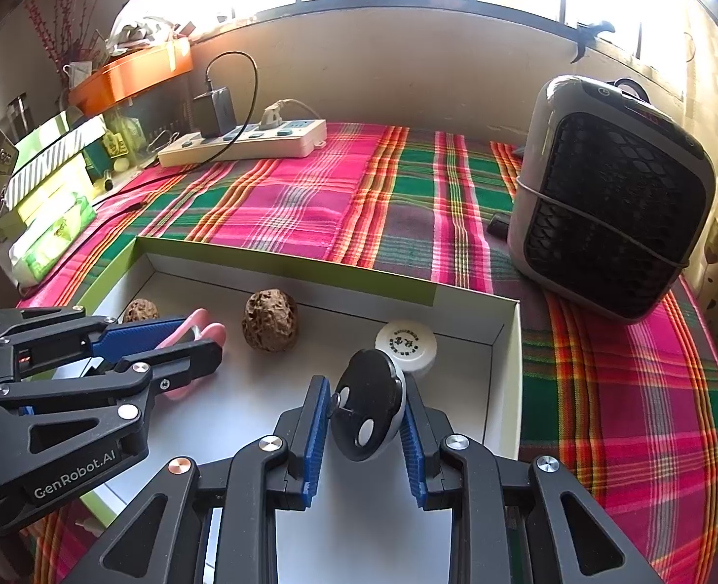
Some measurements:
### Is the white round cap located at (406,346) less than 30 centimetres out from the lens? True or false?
True

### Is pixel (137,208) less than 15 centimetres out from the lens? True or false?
False

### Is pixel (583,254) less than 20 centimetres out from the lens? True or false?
True

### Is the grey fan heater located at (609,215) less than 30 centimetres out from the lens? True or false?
True

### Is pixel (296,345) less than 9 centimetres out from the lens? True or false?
False

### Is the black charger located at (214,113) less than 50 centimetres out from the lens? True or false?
True

